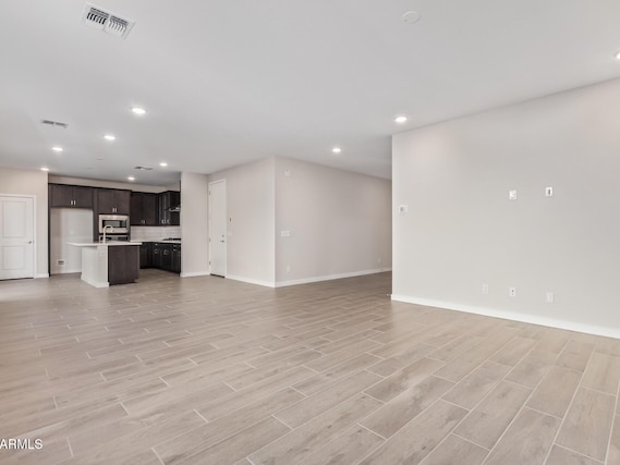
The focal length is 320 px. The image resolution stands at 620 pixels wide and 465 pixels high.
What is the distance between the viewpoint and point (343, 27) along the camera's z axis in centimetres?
252

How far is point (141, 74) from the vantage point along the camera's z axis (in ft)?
10.7

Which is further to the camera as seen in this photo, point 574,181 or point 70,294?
point 70,294

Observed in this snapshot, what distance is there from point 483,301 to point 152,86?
4832 millimetres

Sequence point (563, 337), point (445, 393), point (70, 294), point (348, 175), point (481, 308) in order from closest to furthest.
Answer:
1. point (445, 393)
2. point (563, 337)
3. point (481, 308)
4. point (70, 294)
5. point (348, 175)

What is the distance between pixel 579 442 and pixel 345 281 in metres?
5.66

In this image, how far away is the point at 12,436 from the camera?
180cm

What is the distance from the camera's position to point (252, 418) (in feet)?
6.38

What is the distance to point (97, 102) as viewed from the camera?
3.94m

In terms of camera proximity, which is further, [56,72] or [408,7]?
[56,72]

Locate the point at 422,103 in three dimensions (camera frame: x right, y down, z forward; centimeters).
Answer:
(141, -161, 400)

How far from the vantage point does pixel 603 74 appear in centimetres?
325

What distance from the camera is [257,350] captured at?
3.09m

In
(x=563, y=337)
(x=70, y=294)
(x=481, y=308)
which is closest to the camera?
(x=563, y=337)

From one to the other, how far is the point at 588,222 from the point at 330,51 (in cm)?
331

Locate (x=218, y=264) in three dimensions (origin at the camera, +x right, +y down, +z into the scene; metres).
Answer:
(-2.40, 0.83, 8.46)

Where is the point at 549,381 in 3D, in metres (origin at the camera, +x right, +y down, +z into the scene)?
(1.83, 1.14, 2.41)

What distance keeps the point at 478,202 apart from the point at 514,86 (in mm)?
1433

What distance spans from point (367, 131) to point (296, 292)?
3139 millimetres

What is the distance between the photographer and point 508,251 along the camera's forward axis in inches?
159

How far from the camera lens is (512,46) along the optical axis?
2.74 metres

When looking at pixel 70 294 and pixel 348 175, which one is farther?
pixel 348 175

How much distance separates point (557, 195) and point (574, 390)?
7.57 feet
